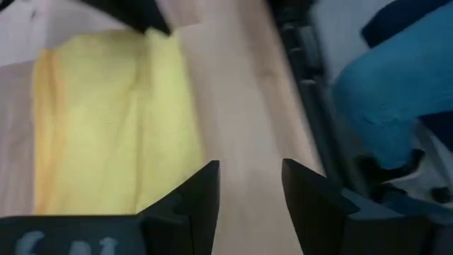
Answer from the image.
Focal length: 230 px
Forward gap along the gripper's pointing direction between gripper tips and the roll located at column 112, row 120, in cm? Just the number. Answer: 5.5
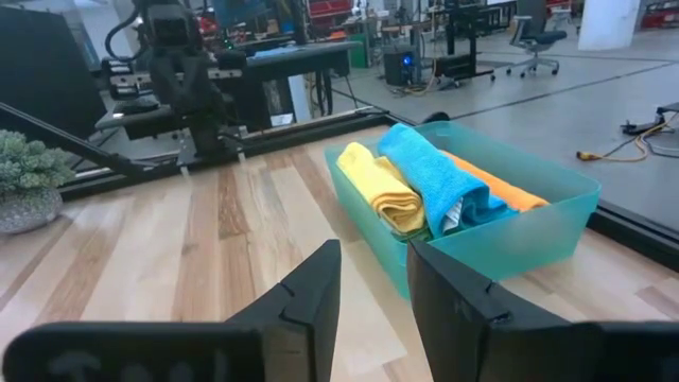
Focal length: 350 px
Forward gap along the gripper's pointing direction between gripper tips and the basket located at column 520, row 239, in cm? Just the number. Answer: 14.6
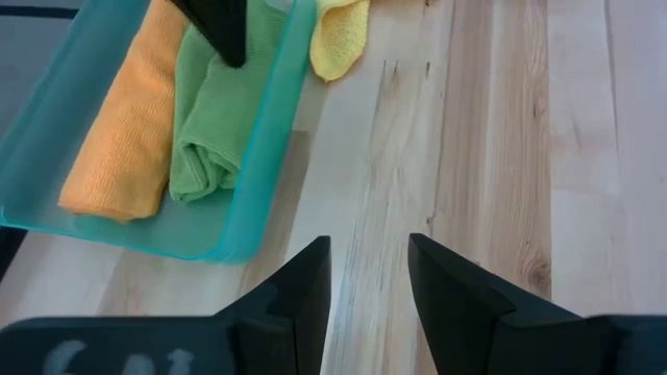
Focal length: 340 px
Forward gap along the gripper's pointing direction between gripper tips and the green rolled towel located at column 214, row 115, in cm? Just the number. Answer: 13.4
